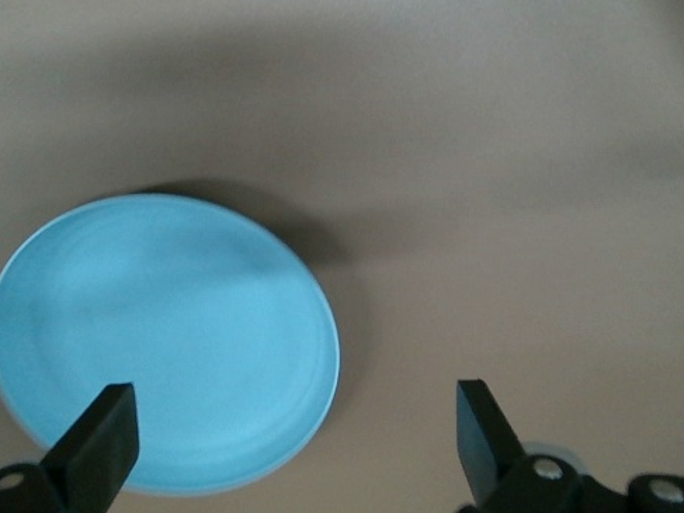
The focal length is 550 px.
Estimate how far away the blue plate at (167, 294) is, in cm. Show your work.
Real size ≈ 20.1 cm
Opposite edges: (6, 266), (323, 416)
Size in pixels = √((323 − 6)² + (416 − 266)²) = 351 px
Depth = focal length × real size / size in pixels = 550 × 20.1 / 351 = 31.5 cm
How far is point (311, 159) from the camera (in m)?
0.296
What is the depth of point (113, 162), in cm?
29.5
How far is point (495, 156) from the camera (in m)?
0.296
